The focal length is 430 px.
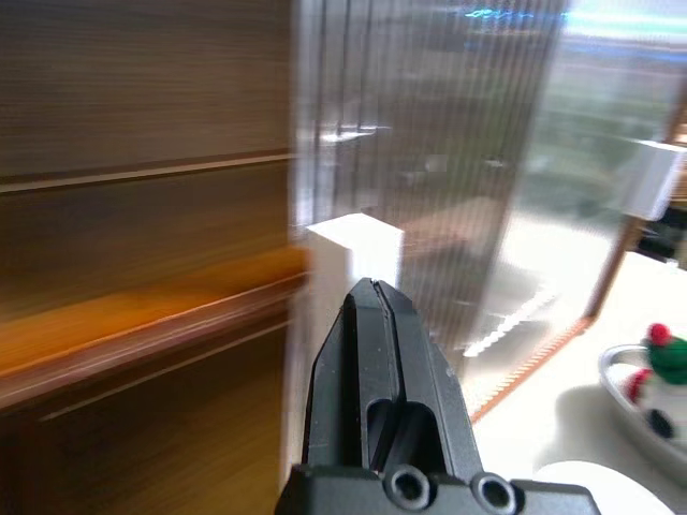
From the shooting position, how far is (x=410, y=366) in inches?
2.93

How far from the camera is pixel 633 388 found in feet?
1.018

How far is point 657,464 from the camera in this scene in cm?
28.6

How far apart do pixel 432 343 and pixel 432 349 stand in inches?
0.40

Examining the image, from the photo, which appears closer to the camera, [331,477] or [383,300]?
[331,477]

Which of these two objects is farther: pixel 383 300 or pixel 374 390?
pixel 383 300

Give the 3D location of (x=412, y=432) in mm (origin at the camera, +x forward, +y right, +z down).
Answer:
(69, 11, 29)

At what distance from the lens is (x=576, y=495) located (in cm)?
6.2

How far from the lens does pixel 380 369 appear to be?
73 mm

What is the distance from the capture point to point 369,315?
86 mm

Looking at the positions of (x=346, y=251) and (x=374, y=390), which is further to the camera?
(x=346, y=251)

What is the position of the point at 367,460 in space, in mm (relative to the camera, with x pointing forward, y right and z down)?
(62, 4, 30)

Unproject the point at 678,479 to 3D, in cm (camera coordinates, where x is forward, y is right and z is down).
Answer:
(27.3, 22.0, 14.5)

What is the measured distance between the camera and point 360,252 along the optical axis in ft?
0.360

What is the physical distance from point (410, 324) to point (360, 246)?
0.098 feet

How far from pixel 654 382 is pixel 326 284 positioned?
0.996ft

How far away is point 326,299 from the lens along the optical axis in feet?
0.405

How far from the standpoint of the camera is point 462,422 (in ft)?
0.221

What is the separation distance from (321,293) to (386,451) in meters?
0.061
